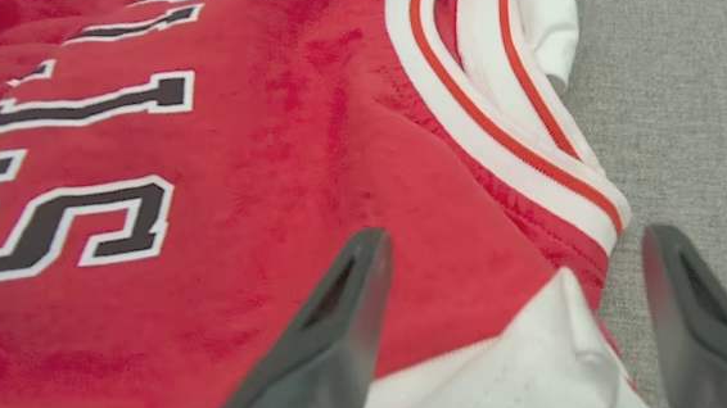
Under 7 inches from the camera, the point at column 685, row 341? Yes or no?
yes

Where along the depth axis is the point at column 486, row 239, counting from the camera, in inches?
approx. 5.7 inches

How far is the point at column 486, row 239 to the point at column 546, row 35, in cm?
approx. 8.7 centimeters

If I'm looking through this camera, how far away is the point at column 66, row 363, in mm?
approx. 173 millimeters

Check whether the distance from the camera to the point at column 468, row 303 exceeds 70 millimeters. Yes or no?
yes

